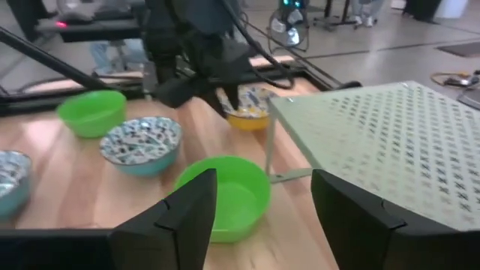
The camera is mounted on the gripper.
Please report the up or down distance, in the wrist camera image, between the gripper's pointing line and the green bowl @ column 224, row 196. 14.3 cm down
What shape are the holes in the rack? Small and round
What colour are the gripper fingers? The gripper fingers are black.
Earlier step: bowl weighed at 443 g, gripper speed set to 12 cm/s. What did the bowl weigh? 443 g
How much left-right adjustment before the fingers are lined up with the green bowl @ column 224, row 196? 3.5 cm to the left
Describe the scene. Several bowls, some plain and some patterned, sit on a wooden tabletop beside a pale perforated metal rack. A dark robot arm reaches over the table, and two dark gripper fingers show at the bottom edge. The background is blurry, with a grey floor and some equipment.
